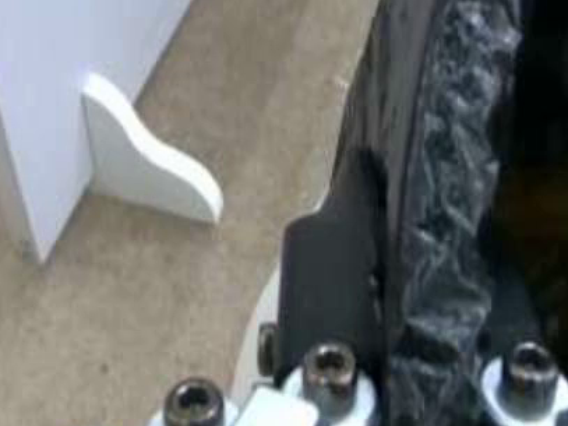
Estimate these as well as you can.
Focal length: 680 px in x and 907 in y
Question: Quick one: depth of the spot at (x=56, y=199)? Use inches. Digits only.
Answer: 26.3

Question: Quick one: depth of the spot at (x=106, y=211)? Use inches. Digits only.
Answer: 28.9

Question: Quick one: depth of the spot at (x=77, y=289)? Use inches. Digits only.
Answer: 26.9

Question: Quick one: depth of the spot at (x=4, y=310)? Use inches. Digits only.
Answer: 26.3

